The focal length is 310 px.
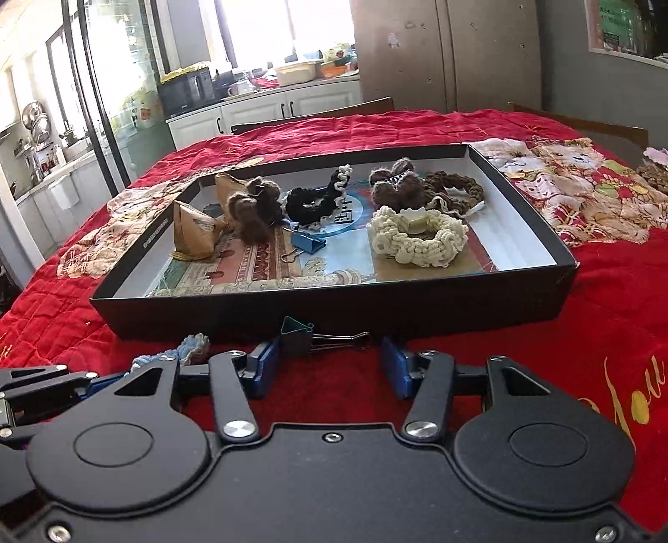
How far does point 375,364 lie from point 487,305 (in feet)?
0.22

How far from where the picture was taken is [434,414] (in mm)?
61

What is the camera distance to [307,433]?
0.183 ft

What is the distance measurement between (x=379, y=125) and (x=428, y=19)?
1.02m

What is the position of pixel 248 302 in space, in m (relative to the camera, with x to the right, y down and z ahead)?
(-0.043, 0.021, 0.158)

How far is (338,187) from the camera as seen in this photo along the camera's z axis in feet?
0.82

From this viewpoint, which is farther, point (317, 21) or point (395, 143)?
point (317, 21)

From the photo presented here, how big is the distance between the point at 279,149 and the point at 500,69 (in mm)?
1265

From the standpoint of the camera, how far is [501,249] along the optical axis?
0.666ft

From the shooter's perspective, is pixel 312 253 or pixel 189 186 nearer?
pixel 312 253

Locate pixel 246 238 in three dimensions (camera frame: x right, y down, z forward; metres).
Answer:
(-0.073, -0.021, 0.261)

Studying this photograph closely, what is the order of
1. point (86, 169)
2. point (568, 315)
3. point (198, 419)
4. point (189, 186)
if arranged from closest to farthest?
point (198, 419) → point (568, 315) → point (189, 186) → point (86, 169)

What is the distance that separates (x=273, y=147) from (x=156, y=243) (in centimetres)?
33.6

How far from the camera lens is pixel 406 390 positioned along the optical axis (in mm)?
93

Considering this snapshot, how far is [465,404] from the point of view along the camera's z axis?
0.378 feet

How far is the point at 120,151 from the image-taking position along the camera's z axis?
5.129ft

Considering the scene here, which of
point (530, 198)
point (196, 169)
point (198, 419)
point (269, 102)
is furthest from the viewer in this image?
point (269, 102)

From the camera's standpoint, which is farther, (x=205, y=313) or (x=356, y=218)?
(x=356, y=218)

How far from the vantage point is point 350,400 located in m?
0.14

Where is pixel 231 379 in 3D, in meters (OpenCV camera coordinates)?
(-0.027, 0.032, 0.077)

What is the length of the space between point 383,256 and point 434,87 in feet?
4.44

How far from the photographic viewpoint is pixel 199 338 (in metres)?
0.16

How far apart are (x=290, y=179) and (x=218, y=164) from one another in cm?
25.2
